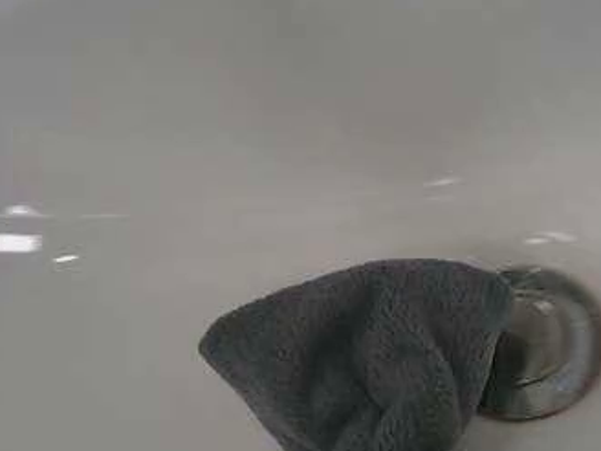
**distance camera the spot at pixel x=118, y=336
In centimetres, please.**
Approximately 27.5 centimetres

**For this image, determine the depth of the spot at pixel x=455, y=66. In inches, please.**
Approximately 9.1 inches

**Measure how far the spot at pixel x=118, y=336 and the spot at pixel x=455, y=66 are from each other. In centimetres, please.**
Approximately 15.7 centimetres

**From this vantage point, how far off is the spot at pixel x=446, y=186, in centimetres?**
Approximately 24.7 centimetres

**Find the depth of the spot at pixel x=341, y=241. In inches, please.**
Approximately 10.1 inches

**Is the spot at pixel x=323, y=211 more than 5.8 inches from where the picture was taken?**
Yes

